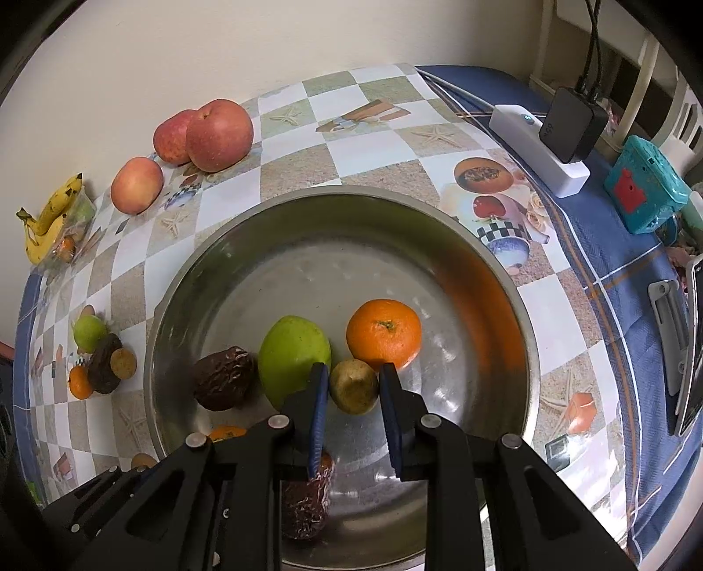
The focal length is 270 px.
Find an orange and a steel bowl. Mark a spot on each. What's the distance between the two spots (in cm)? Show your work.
Orange: pixel (384, 332), depth: about 12.3 cm
Steel bowl: pixel (311, 252), depth: about 17.6 cm
Difference across the image: about 6.3 cm
Depth difference = 17.6 - 12.3 = 5.3 cm
Distance = sqrt(difference across the image^2 + depth difference^2) = sqrt(6.3^2 + 5.3^2) = 8.2 cm
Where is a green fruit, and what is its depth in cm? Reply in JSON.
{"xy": [294, 344], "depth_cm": 12.9}
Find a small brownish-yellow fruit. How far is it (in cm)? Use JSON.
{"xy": [352, 379], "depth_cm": 11.4}
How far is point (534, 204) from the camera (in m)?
0.163
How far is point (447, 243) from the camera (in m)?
0.143
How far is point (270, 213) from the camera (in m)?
0.162
